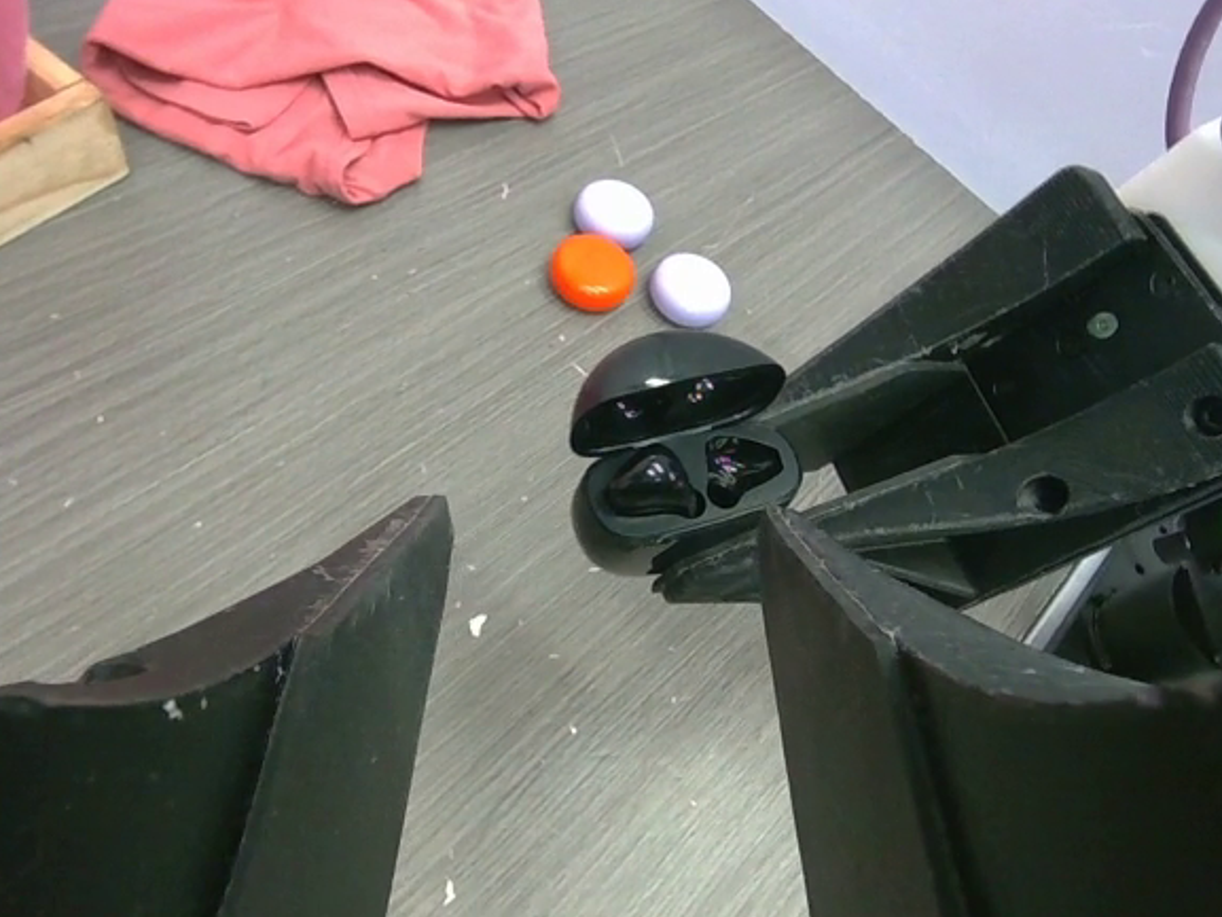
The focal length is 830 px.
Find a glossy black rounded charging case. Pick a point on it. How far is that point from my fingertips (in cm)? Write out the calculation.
Where the fingertips would meet: at (599, 519), depth ≈ 14.9 cm
Glossy black rounded charging case: at (685, 473), depth ≈ 16.2 cm
Ahead = object depth − fingertip depth = 16.2 − 14.9 = 1.3 cm
Right of the fingertips ≈ 1.6 cm
Down from the fingertips ≈ -0.7 cm
Distance = √(ahead² + right² + down²) = √(1.3² + 1.6² + (-0.7)²) = 2.2 cm
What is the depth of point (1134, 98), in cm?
56.6
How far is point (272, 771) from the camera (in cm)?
7.2
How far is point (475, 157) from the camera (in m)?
0.520
